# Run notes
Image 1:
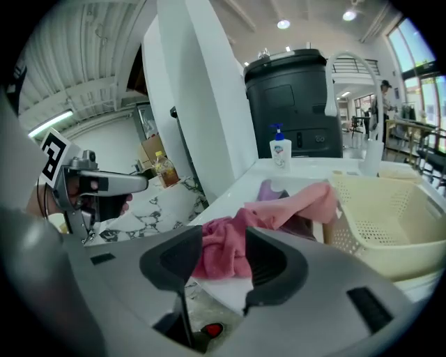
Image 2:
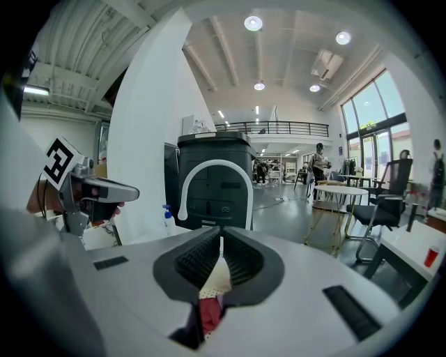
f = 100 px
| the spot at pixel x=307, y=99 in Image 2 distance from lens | 379.7 cm. |
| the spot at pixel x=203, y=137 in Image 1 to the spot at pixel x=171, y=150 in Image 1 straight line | 90.3 cm. |
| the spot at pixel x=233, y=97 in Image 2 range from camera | 481.9 cm. |
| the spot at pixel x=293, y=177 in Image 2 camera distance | 464.7 cm. |
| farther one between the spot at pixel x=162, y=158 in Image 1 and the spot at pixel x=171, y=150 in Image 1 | The spot at pixel x=171, y=150 in Image 1. |
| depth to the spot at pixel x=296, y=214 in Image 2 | 180.3 cm. |
